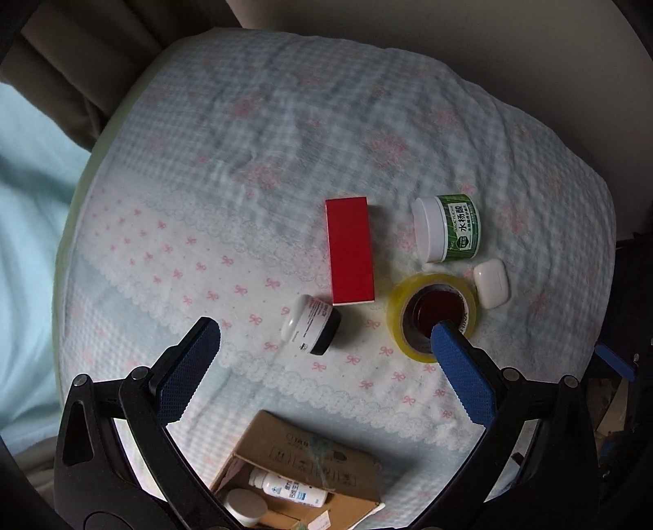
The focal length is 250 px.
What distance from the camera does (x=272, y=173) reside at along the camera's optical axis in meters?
0.286

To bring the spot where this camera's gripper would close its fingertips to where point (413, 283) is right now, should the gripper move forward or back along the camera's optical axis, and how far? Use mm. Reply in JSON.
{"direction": "forward", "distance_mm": 104}

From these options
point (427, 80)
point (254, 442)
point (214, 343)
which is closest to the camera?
point (214, 343)

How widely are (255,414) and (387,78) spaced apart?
49.3 cm

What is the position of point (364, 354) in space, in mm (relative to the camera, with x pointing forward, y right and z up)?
(268, 44, -121)

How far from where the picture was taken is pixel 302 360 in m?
0.272

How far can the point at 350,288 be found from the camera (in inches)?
9.33

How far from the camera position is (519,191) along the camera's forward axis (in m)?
0.257

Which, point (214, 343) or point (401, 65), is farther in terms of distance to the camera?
point (401, 65)

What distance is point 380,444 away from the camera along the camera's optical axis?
0.827 feet

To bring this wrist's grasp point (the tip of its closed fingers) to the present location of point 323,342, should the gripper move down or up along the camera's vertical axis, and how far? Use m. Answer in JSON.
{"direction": "down", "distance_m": 0.053}

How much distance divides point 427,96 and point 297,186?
0.715 ft

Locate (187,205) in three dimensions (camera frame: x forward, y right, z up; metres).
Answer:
(0.294, -0.183, 0.058)

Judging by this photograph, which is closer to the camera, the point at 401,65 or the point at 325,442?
the point at 325,442

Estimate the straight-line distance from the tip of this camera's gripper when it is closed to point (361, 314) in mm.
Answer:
152

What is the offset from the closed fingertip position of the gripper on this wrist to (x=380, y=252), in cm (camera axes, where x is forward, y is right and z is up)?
(14.2, 6.1, 3.1)

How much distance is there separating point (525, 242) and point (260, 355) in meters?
0.365

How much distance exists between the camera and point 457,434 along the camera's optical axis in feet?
0.779

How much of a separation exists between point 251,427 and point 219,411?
76 mm

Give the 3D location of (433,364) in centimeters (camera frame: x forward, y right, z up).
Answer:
(25.8, 12.8, -13.9)

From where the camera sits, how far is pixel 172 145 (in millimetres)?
303

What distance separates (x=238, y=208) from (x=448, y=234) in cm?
23.3

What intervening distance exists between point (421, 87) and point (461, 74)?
0.259m

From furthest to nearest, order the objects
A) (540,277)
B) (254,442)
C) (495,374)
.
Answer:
(540,277) > (254,442) > (495,374)

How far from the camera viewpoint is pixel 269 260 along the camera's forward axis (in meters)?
0.280

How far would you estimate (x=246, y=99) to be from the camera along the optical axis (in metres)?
0.300

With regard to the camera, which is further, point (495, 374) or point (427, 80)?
point (427, 80)
